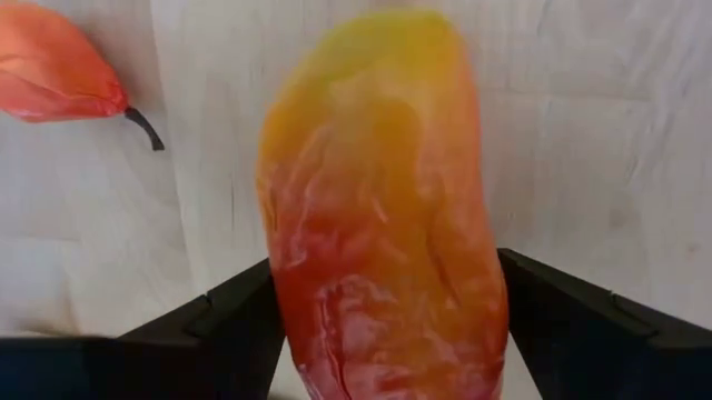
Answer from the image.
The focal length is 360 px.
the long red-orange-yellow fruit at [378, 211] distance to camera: 7.3 cm
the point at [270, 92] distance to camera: 11.2 cm
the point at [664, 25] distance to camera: 8.9 cm
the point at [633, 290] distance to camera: 11.4 cm
